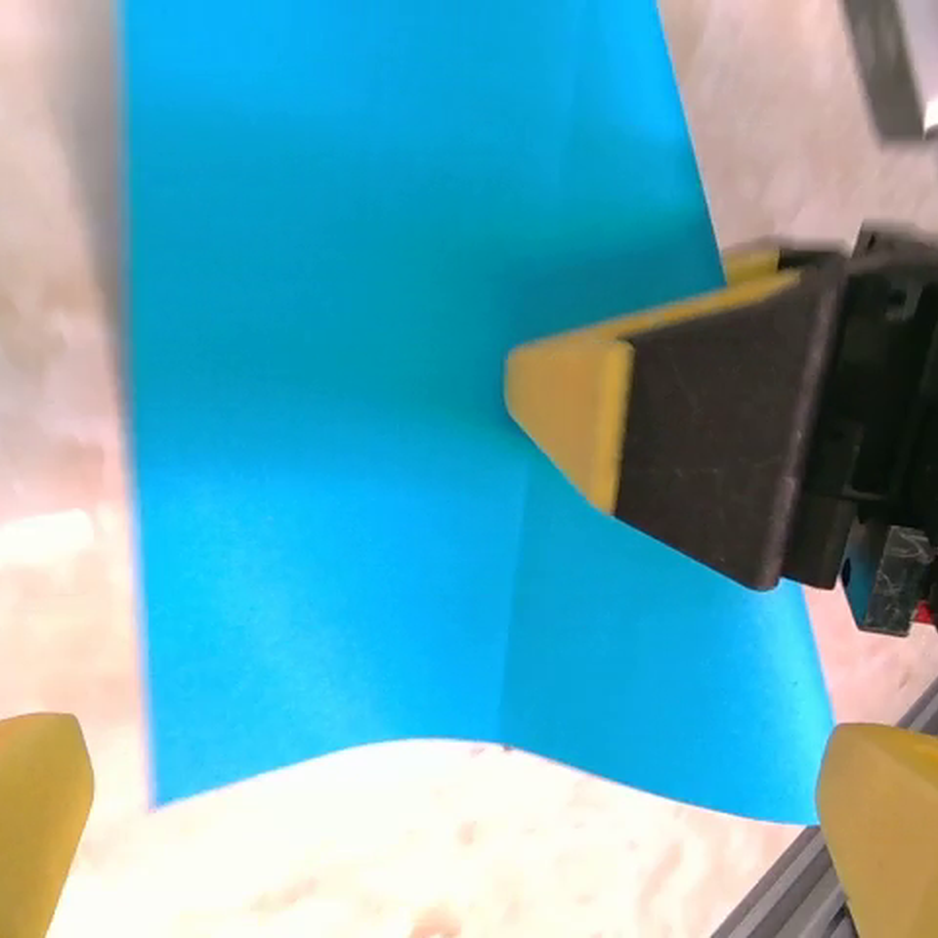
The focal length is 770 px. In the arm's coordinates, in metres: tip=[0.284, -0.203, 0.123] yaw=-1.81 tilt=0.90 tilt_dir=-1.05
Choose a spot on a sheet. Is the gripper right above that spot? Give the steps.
Sheet: at (327, 389)
Where the gripper would land: (124, 663)
Offset right in the image ≈ 0.036 m
Offset up in the image ≈ 0.066 m
Image right, in the arm's axes = (cos(yaw), sin(yaw)) = (cos(-1.81), sin(-1.81)) = (-0.237, -0.972)
Image up, in the arm's axes = (-sin(yaw), cos(yaw)) = (0.972, -0.237)
Move = offset right × image right + offset up × image up = 0.036 × (-0.237, -0.972) + 0.066 × (0.972, -0.237) = (0.056, -0.051) m
New position = tip + move = (0.284, -0.203) + (0.056, -0.051) = (0.340, -0.254) m
Length of the move = √(0.056² + (-0.051)²) = 0.076 m
Lined up (within 0.02 m)? 0.076 ≥ 0.02, so no
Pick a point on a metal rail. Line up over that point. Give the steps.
Metal rail: at (815, 905)
Where the gripper would land: (124, 663)
Offset right in the image ≈ 0.325 m
Offset up in the image ≈ -0.140 m
Image right, in the arm's axes = (cos(yaw), sin(yaw)) = (cos(-1.81), sin(-1.81)) = (-0.237, -0.972)
Image up, in the arm's axes = (-sin(yaw), cos(yaw)) = (0.972, -0.237)
Move = offset right × image right + offset up × image up = 0.325 × (-0.237, -0.972) + (-0.140) × (0.972, -0.237) = (-0.213, -0.283) m
New position = tip + move = (0.284, -0.203) + (-0.213, -0.283) = (0.071, -0.486) m
Length of the move = √((-0.213)² + (-0.283)²) = 0.354 m
Lined up already (within 0.02 m)? 0.354 ≥ 0.02, so no
